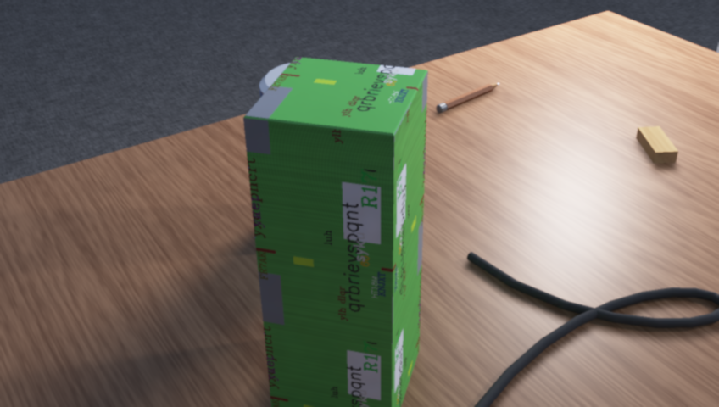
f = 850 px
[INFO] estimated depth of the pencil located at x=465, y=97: 82.2 centimeters
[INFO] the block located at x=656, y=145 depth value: 72.8 centimeters
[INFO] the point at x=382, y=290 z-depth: 42.0 centimeters
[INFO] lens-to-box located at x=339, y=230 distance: 40.8 centimeters
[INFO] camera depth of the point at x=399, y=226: 41.4 centimeters
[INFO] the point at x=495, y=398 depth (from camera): 49.3 centimeters
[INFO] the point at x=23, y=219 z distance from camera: 66.5 centimeters
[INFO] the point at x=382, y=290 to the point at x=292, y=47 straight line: 226.7 centimeters
